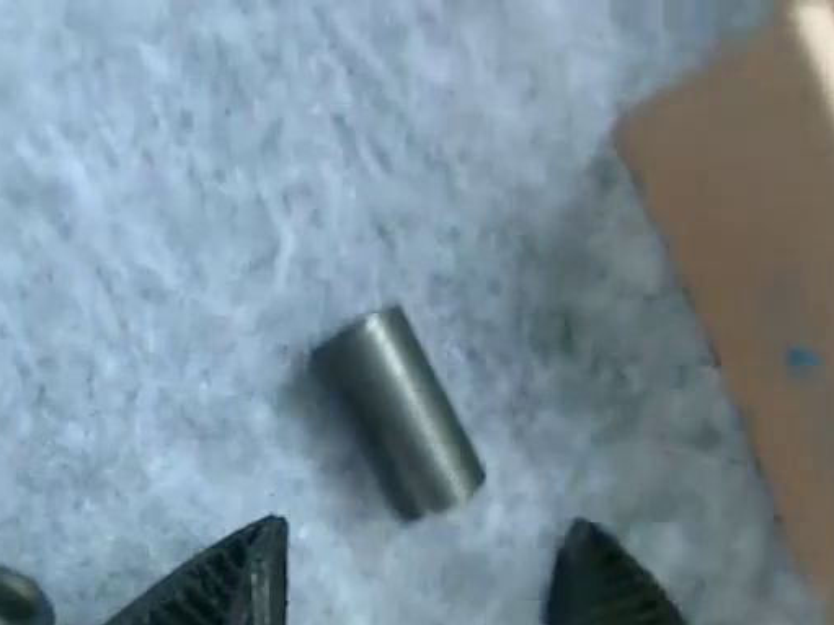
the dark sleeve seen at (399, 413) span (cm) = 3
